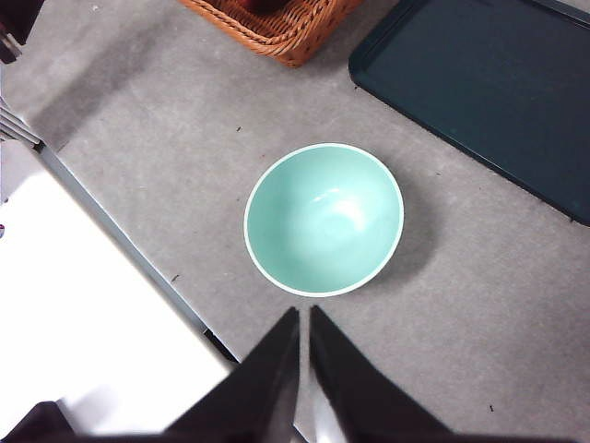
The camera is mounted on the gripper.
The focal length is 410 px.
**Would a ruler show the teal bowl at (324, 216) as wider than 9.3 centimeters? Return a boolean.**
True

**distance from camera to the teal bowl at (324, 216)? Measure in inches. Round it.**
Close to 14 inches.

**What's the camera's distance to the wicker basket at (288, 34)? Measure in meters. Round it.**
Estimated at 0.36 meters.

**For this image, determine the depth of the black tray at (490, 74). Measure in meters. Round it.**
It's 0.37 meters away.

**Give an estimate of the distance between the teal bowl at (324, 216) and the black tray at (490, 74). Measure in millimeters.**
approx 191 millimeters

